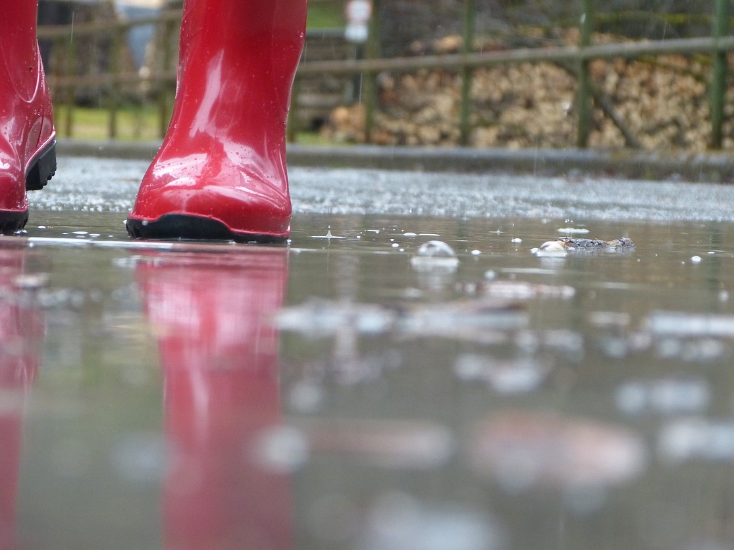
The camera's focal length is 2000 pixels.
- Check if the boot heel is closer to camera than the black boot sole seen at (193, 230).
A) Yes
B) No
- B
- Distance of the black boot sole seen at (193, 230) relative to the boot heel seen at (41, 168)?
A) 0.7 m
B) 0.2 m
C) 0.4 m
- B
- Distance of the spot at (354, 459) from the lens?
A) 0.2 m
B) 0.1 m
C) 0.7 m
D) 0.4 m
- C
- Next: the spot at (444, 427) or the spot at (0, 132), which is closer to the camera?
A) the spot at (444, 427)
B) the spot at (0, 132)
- A
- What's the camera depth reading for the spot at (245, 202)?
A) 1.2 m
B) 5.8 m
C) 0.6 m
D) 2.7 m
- A
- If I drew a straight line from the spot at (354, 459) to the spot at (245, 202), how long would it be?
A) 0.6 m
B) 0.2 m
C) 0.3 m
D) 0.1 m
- A
